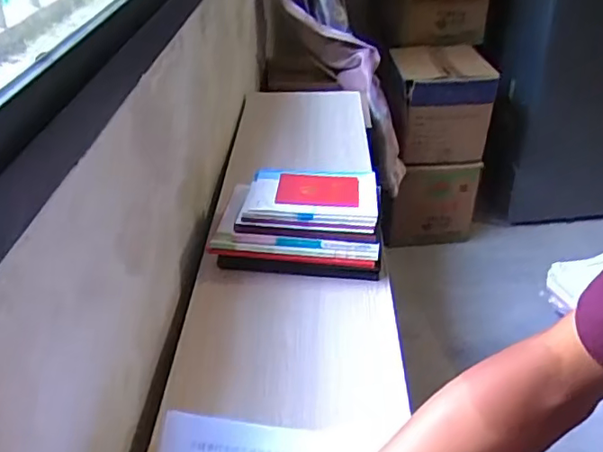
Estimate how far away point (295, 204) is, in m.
0.863
